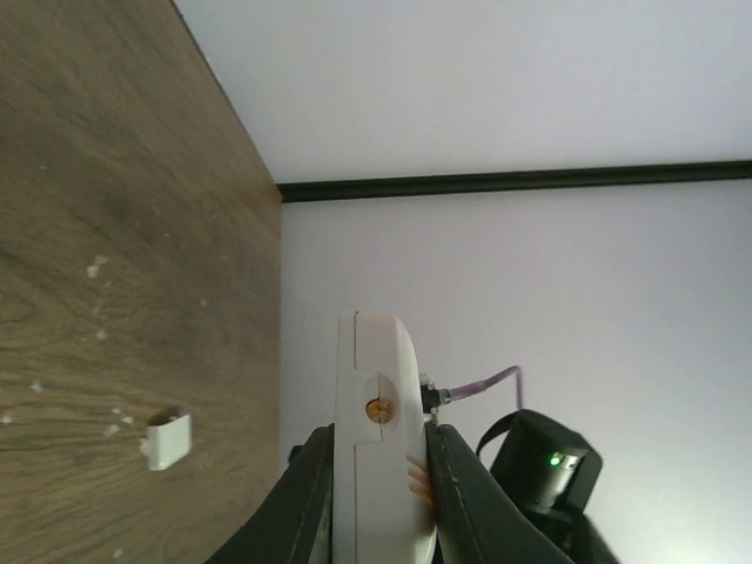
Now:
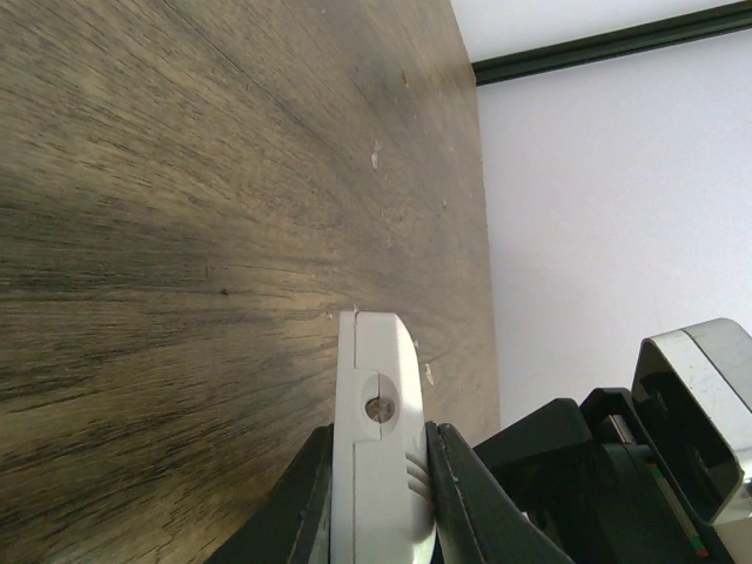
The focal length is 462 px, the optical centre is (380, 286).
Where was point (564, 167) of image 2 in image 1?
[351, 278]
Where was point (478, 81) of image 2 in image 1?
[285, 199]
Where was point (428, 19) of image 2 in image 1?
[205, 157]
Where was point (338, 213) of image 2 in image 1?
[29, 312]
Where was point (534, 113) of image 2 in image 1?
[330, 231]
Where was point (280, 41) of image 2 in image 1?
out of view
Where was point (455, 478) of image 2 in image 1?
on the gripper
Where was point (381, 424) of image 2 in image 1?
moved
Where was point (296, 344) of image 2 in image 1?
out of view
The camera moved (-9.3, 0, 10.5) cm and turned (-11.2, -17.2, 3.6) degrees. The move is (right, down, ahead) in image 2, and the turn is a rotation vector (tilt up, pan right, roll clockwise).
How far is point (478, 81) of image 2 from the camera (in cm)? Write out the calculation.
Match in image 1: (285, 199)
Lens distortion: small
Without the rotation = (285, 199) rotated by (11.2, 17.2, -3.6) degrees = (416, 105)
Disparity in x = 416 - 478 = -62 px
Pixels from centre = 416 - 380 = 36 px
Depth = (focal length × move right - pixels from centre × move ahead) / disparity = (462 × (-9.3) - 36 × 10.5) / (-62) = (-4296.6 - 378) / (-62) = -4674.6 / (-62) = 75.4 cm
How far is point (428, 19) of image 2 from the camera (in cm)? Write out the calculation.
Match in image 1: (205, 157)
Lens distortion: small
Without the rotation = (205, 157) rotated by (11.2, 17.2, -3.6) degrees = (334, 73)
Disparity in x = 334 - 428 = -94 px
Pixels from centre = 334 - 380 = -46 px
Depth = (focal length × move right - pixels from centre × move ahead) / disparity = (462 × (-9.3) - (-46) × 10.5) / (-94) = (-4296.6 - (-483)) / (-94) = -3813.6 / (-94) = 40.6 cm
